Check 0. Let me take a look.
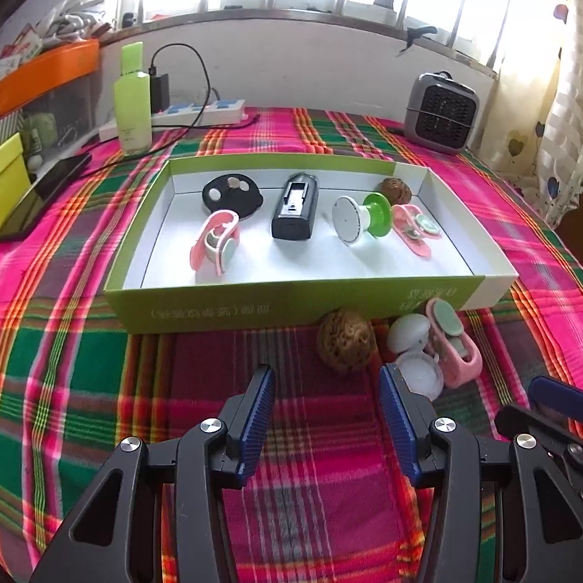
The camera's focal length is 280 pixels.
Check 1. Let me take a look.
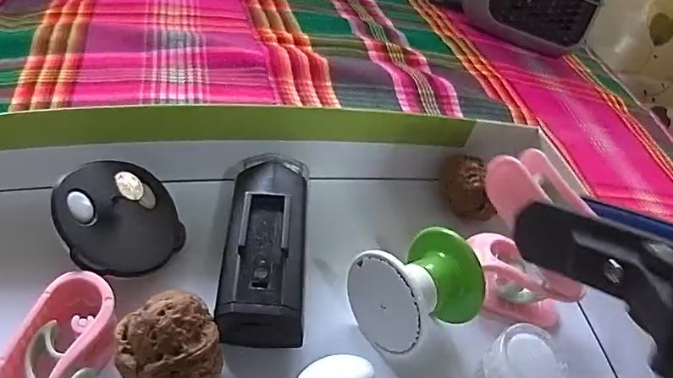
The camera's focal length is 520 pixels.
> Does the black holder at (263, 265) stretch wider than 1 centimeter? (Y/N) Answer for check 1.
Y
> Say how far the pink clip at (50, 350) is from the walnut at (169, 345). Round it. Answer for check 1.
In the real scene, the pink clip at (50, 350) and the walnut at (169, 345) are separated by 3 centimeters, point to point.
